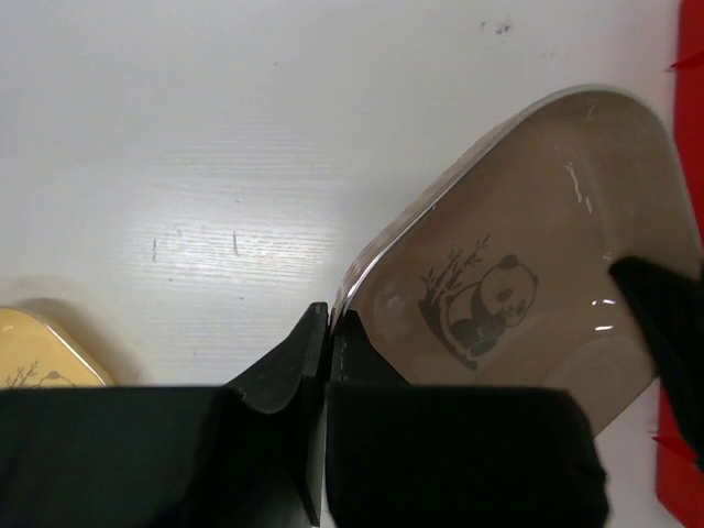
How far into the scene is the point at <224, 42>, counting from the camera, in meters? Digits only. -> 0.329
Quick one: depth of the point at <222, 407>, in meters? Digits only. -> 0.037
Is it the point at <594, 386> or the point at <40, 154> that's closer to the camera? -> point at <594, 386>
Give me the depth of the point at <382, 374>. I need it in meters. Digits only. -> 0.086
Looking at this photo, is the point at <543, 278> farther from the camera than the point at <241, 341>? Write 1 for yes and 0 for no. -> 0
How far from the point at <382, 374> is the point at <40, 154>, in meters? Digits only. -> 0.368
